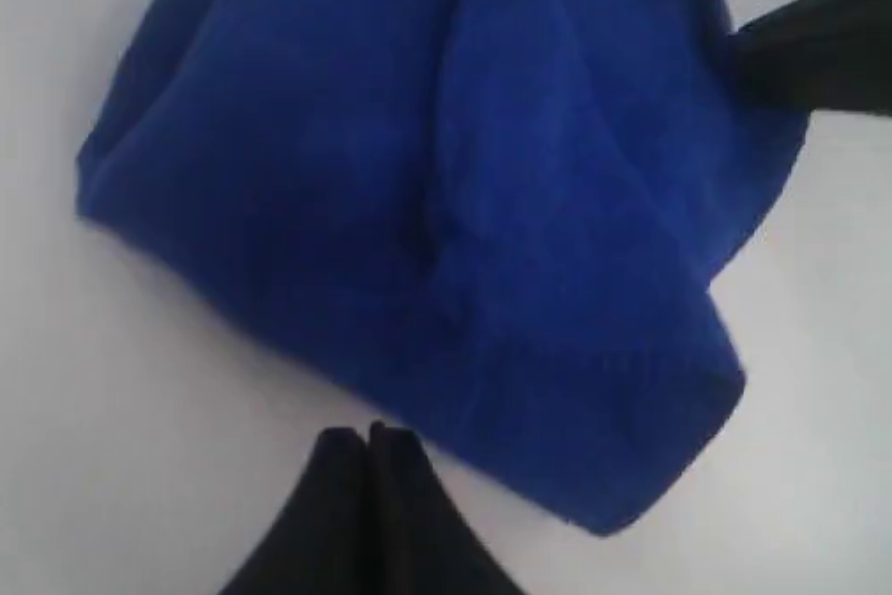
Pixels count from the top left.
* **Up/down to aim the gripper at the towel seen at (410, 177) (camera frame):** Up.
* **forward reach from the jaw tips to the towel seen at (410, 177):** 0.13 meters.
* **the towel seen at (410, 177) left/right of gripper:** Right.
